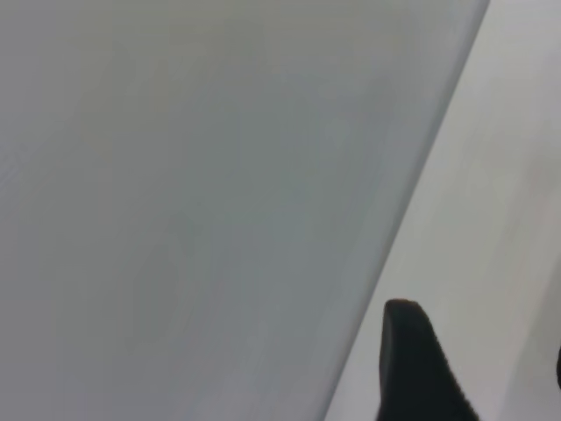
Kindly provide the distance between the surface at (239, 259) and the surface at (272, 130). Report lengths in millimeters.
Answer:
The distance is about 167 millimeters.
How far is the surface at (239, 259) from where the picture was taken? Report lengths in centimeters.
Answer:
About 67.8 centimeters from the camera.
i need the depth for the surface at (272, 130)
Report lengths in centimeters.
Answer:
Around 65.7 centimeters.
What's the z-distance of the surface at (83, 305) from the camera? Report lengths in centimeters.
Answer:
It's roughly 59.4 centimeters from the lens.
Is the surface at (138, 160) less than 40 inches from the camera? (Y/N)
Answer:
Y
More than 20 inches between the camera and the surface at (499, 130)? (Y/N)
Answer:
Y
